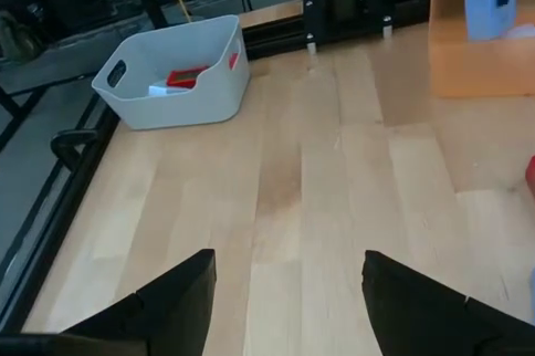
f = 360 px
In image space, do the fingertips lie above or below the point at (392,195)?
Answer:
below
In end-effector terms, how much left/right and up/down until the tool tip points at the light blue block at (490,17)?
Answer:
right by 24.0 cm; up by 11.3 cm
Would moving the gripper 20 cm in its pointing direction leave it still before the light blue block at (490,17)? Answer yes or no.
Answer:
yes
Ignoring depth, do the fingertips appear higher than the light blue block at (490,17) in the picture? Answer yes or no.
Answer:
no
